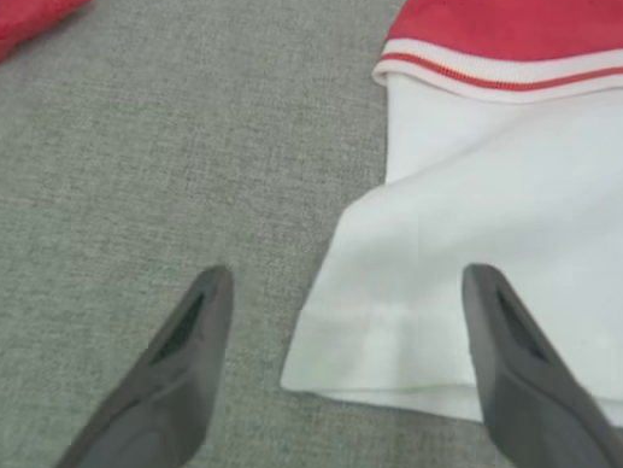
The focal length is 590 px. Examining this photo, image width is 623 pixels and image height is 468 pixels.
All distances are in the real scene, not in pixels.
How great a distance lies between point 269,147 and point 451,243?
0.186 feet

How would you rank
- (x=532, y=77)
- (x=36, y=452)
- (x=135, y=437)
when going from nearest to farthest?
(x=135, y=437) → (x=36, y=452) → (x=532, y=77)

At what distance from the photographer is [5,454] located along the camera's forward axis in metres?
0.11

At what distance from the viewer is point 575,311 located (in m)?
0.13

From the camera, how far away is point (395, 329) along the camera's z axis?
5.14 inches

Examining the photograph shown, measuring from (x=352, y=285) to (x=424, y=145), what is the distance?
50 mm

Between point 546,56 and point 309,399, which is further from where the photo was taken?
point 546,56

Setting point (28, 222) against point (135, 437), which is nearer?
point (135, 437)

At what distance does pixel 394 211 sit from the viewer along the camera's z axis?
13.5 cm

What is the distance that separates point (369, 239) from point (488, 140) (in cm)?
4.7

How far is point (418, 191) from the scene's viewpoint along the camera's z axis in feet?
0.45

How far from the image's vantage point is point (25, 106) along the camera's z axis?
0.16 metres

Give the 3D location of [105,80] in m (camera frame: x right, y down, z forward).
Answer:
(-0.058, -0.043, 0.167)

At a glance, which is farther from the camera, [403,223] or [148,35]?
[148,35]

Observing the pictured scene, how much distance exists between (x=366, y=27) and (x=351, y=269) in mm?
102

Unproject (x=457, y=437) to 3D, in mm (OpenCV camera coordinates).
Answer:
(30, 42, 121)

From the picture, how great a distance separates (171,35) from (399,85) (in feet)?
0.23

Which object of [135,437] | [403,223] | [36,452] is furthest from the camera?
[403,223]

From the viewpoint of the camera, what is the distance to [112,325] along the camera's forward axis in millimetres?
127

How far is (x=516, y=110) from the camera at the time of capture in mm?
162

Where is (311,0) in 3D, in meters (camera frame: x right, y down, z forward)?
(-0.001, -0.081, 0.204)

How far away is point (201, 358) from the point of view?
88 mm

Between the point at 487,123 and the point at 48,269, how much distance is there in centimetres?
11.7
